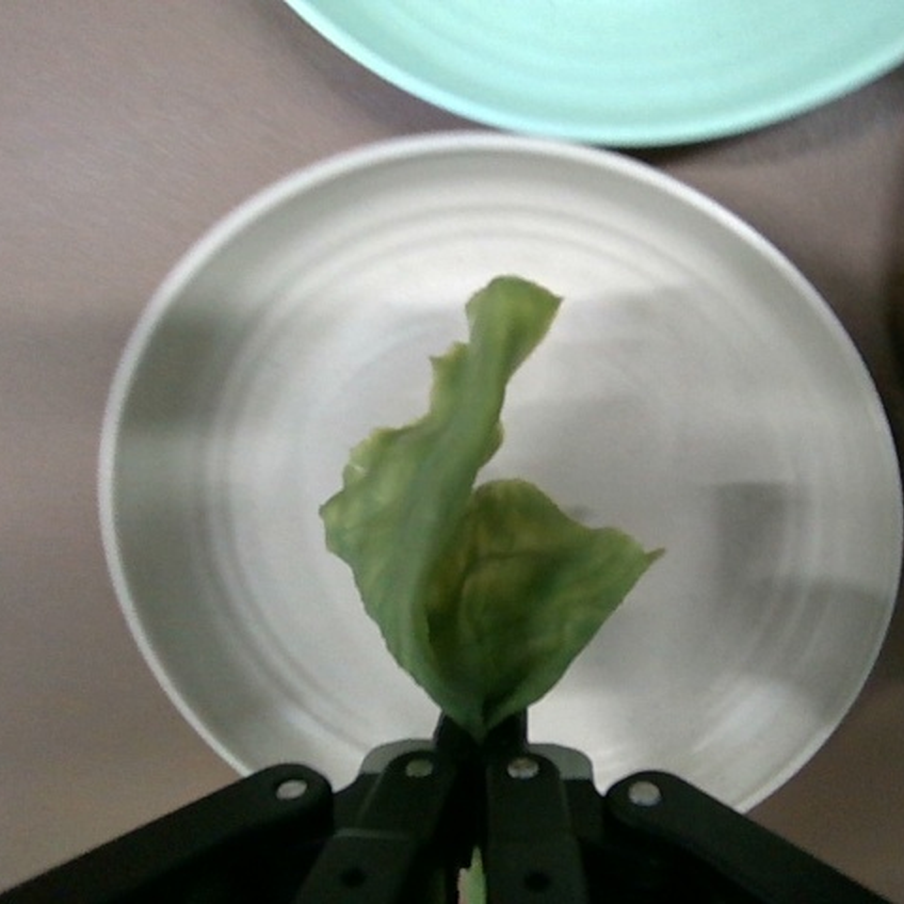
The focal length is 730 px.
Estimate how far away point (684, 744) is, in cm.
21.1
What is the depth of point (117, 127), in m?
0.182
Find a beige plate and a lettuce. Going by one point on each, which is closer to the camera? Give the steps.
Beige plate: pixel (758, 492), depth ≈ 18.8 cm
Lettuce: pixel (464, 545), depth ≈ 12.8 cm
Compare the depths: 12.8 < 18.8
Closer: lettuce
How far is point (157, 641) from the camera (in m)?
0.198
